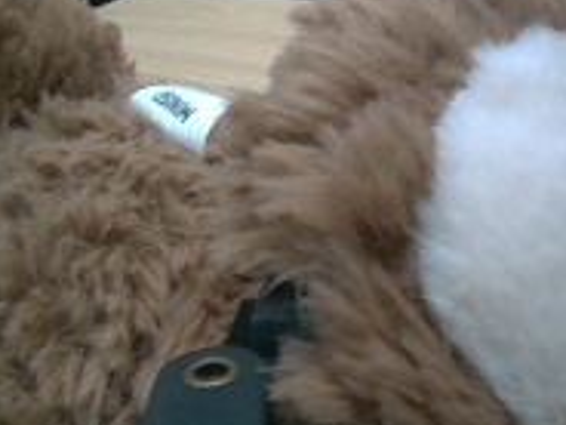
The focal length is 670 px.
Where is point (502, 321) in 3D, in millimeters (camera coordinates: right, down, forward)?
(23, 12, 68)

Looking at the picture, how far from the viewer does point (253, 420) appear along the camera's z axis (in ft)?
0.219

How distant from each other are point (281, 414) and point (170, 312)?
3.7 centimetres

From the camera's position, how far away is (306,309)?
0.243ft

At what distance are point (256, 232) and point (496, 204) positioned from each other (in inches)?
1.10

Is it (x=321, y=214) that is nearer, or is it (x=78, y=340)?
(x=321, y=214)

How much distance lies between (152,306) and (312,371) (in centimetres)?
4.0

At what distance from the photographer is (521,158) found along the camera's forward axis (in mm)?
71

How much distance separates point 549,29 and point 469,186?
0.074ft

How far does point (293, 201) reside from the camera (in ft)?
0.250

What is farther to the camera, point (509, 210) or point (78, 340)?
point (78, 340)

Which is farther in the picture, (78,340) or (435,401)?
(78,340)

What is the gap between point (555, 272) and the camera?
6.8 cm

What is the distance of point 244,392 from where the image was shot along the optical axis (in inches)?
2.81

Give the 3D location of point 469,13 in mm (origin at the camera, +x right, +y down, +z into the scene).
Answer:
(22, -24, 78)

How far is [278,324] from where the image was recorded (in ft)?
0.252

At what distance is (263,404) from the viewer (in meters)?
0.069
